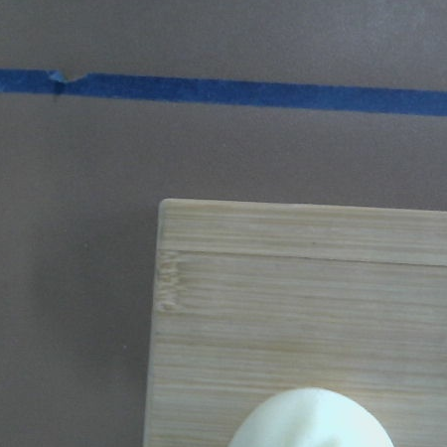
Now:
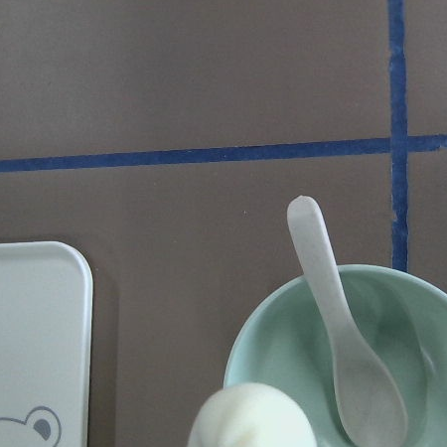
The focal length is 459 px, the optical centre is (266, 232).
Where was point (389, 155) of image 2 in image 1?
out of view
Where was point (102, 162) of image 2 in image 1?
out of view
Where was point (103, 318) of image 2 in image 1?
out of view
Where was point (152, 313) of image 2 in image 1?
out of view
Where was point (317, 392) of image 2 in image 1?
out of view
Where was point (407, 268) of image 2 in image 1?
out of view
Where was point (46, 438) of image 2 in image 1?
out of view
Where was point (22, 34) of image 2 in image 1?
out of view
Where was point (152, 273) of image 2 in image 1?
out of view
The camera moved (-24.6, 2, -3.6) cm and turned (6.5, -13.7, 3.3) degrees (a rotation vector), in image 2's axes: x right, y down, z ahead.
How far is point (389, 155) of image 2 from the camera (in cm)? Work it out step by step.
Match in image 1: out of view, so can't triangulate
Estimated depth ≈ 28.4 cm
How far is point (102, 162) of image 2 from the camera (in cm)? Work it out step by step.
Match in image 1: out of view, so can't triangulate
Estimated depth ≈ 34.3 cm
